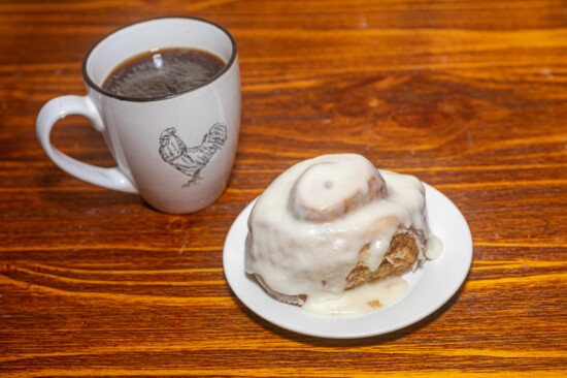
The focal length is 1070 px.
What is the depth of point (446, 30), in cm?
88.4
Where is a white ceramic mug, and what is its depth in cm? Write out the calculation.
Location: (158, 127)
Opposite edges: (133, 191), (191, 18)
Span in pixels = √((191 − 133)² + (191 − 18)²) = 182 px
True span ≈ 11.7 cm
Distance from the camera = focal length × true span / span in pixels = 1070 × 11.7 / 182 = 68.8 cm
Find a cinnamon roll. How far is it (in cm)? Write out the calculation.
Location: (334, 228)
Opposite edges: (245, 255), (425, 201)
Span in pixels = √((425 − 245)² + (255 − 201)²) = 188 px
True span ≈ 10.5 cm
Distance from the camera = focal length × true span / span in pixels = 1070 × 10.5 / 188 = 59.8 cm
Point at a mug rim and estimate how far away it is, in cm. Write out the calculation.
Location: (166, 96)
Opposite edges: (84, 73), (234, 49)
Span in pixels = √((234 − 84)² + (73 − 49)²) = 152 px
True span ≈ 9.5 cm
Distance from the camera = focal length × true span / span in pixels = 1070 × 9.5 / 152 = 66.9 cm
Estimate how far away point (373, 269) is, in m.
0.60
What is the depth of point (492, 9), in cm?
90.9
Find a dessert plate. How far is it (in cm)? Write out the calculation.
Location: (377, 320)
Opposite edges: (239, 297), (470, 262)
Span in pixels = √((470 − 239)² + (297 − 262)²) = 234 px
True span ≈ 13.2 cm
Distance from the camera = focal length × true span / span in pixels = 1070 × 13.2 / 234 = 60.4 cm
